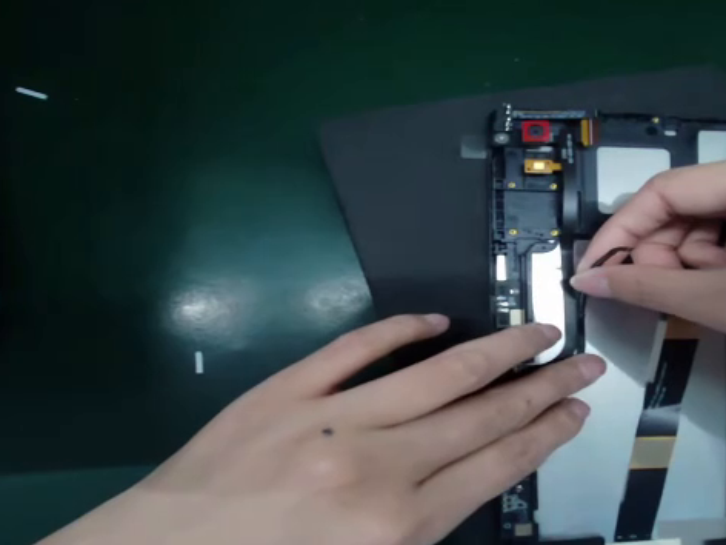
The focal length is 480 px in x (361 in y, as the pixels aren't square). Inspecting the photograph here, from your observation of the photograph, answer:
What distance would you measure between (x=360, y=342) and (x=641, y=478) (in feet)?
0.391

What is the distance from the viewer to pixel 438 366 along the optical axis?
0.382 ft

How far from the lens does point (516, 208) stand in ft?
0.535

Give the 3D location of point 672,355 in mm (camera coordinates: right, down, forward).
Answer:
(107, 38, 145)

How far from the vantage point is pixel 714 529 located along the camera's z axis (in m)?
0.134

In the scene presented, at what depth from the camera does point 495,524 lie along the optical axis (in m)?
0.142

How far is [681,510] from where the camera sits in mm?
140

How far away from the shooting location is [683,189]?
118 millimetres

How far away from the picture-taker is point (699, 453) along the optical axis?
0.484ft

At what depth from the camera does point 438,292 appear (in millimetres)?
165

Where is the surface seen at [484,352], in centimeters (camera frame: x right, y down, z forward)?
(3.2, 2.8, 11.9)

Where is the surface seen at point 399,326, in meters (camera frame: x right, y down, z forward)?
(0.011, 0.020, 0.131)

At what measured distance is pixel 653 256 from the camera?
140 mm
